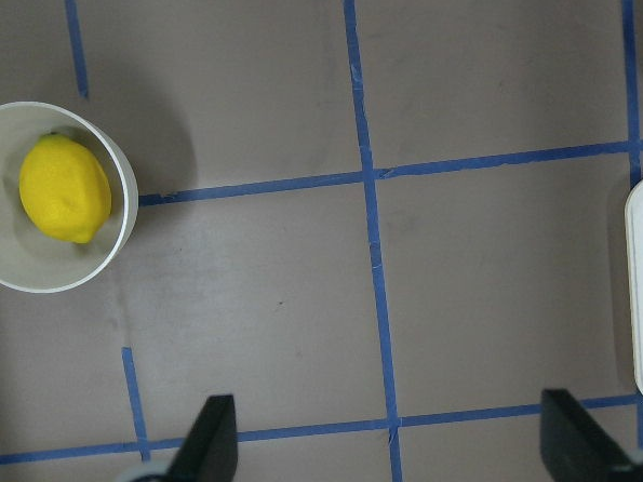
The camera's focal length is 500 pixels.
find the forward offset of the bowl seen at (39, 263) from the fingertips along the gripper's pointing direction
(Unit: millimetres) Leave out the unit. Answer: 274
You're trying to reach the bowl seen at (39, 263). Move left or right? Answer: left
